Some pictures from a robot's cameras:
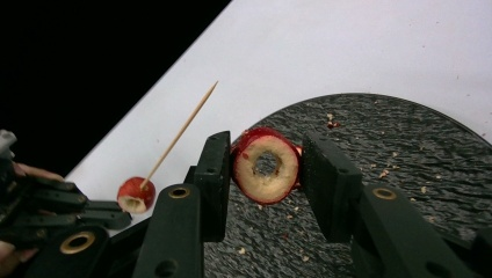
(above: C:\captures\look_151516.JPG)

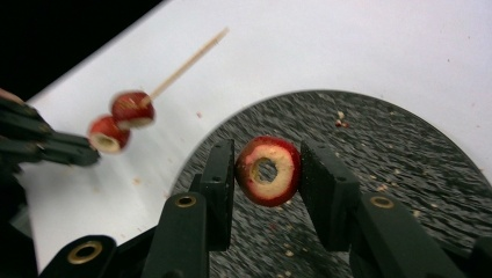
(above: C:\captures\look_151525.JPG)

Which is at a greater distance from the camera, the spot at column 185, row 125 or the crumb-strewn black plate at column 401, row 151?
the spot at column 185, row 125
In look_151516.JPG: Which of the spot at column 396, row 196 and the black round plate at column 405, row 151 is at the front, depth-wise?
the spot at column 396, row 196
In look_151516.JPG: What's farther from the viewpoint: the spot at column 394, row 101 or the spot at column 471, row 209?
the spot at column 394, row 101
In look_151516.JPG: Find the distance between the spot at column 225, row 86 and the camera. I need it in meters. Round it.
0.35 metres
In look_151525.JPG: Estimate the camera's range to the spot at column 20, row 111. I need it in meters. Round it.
0.22 metres
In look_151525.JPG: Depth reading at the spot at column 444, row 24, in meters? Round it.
0.23 metres
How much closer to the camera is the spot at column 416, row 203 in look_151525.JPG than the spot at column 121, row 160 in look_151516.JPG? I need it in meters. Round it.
0.24 metres
